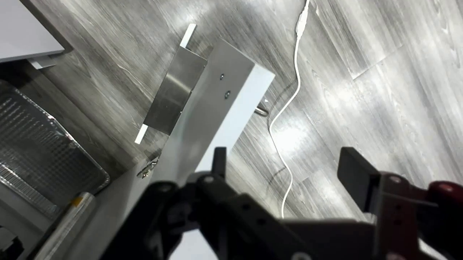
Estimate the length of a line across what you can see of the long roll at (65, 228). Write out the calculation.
Real size ≈ 5.9 cm
Endpoints: (58, 223), (76, 235)
Size in pixels = sqrt((76 - 58)^2 + (235 - 223)^2) = 22 px
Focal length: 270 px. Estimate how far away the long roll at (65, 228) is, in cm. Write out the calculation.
Distance from the camera = focal length * real size / size in pixels = 270 * 5.9 / 22 = 72.4 cm
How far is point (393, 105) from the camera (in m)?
1.116
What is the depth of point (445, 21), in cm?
100.8
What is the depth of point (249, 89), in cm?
19.2
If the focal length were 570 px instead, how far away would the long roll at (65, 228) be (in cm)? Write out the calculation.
Distance from the camera = focal length * real size / size in pixels = 570 * 5.9 / 22 = 152.9 cm
